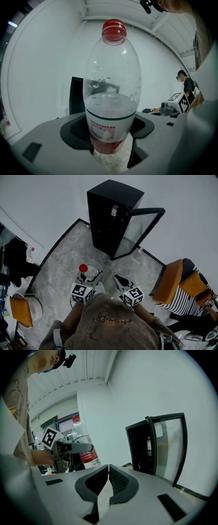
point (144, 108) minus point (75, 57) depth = 6 in
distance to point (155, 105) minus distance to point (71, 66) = 8 in
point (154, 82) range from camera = 39 in
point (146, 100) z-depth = 38 in
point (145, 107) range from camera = 39 in
